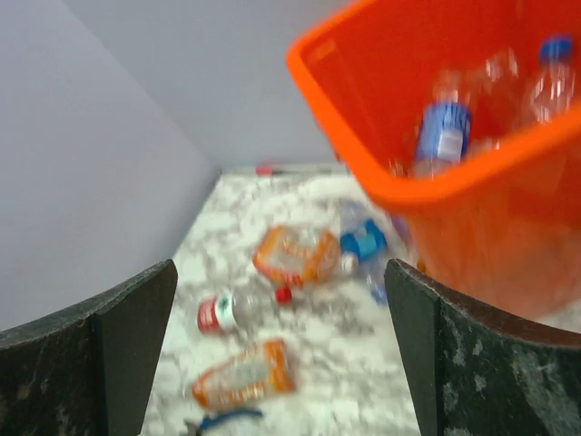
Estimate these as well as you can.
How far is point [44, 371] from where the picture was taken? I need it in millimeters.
71 millimeters.
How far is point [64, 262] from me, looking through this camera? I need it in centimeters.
73.0 centimeters.
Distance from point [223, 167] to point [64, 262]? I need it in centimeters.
47.6 centimeters.
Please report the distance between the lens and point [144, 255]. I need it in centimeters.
88.2 centimeters.
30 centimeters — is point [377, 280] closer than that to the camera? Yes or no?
No.
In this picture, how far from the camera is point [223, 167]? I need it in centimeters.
103.7 centimeters.
